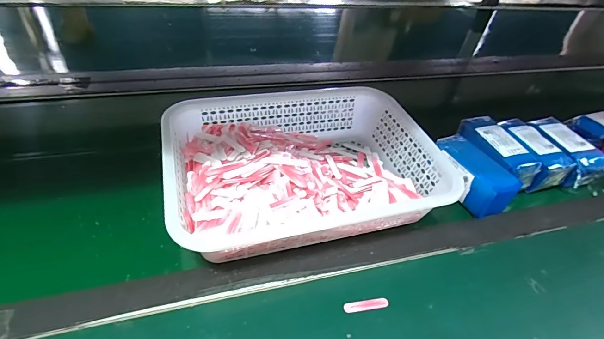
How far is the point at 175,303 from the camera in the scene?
36.4 centimetres

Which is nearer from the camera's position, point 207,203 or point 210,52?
point 207,203

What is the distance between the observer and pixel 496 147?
540 mm

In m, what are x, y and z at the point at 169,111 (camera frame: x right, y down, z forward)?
(-0.185, -0.081, 0.482)

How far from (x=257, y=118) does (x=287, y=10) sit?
2.177ft

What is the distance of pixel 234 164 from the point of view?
0.45 metres

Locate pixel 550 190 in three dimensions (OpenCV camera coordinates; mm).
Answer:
(415, 36, 576)

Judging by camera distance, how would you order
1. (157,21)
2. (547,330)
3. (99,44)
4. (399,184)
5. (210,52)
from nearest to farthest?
(547,330) < (399,184) < (210,52) < (157,21) < (99,44)

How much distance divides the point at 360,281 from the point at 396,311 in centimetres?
5.1

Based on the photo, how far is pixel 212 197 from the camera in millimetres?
424

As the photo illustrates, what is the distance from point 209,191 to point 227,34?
1.942ft

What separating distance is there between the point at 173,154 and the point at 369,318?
0.30 metres

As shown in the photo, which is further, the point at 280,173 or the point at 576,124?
the point at 576,124

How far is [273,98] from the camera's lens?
1.783 feet

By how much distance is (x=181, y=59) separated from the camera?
781mm

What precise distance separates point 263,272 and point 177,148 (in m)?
0.20

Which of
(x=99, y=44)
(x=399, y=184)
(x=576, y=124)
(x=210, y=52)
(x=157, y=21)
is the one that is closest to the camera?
(x=399, y=184)

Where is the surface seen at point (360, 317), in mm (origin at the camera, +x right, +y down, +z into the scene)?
(63, 161, 374)

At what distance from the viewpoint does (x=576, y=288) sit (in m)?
0.44

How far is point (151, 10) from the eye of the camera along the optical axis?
3.150ft

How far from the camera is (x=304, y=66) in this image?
0.79 meters

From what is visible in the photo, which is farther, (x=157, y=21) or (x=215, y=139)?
(x=157, y=21)

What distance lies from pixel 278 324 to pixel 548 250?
37.9 centimetres
